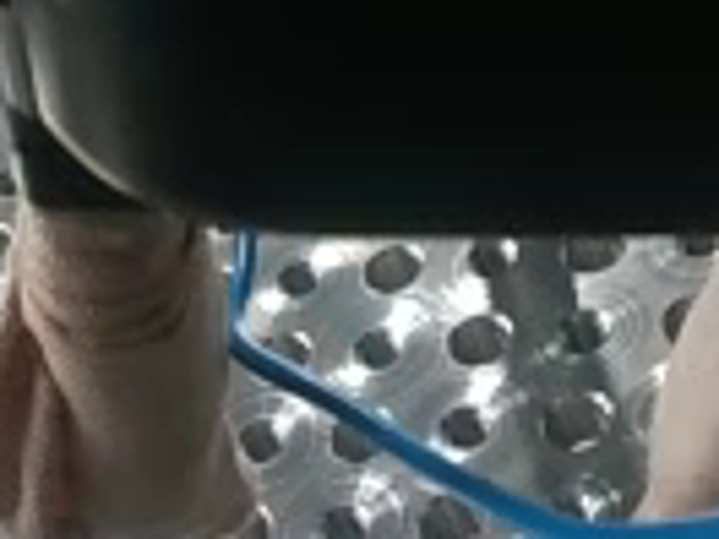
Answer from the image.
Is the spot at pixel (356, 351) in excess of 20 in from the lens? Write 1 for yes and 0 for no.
0

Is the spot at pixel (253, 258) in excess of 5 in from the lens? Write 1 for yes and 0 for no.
1

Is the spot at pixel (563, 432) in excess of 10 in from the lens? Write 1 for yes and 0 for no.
0

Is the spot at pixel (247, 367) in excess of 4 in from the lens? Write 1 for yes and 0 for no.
1

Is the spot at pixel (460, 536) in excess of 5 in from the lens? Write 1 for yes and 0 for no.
1

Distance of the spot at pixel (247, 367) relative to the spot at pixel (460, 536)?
About 4.4 cm.

